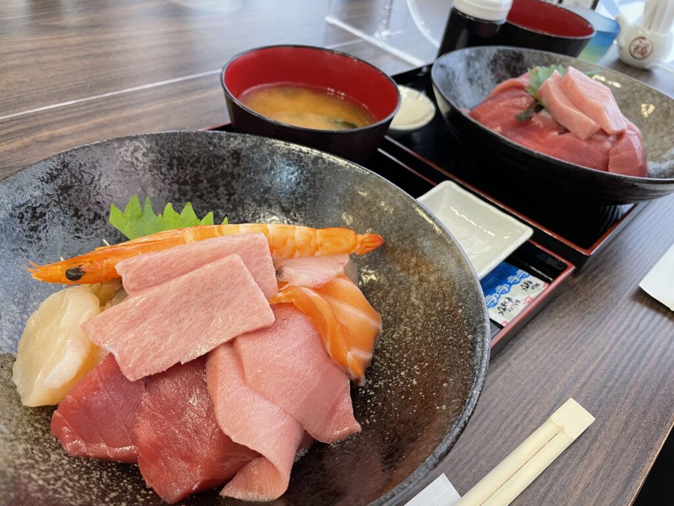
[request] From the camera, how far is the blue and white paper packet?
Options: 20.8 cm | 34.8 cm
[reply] 34.8 cm
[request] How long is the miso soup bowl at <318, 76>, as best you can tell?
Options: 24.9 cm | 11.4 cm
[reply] 11.4 cm
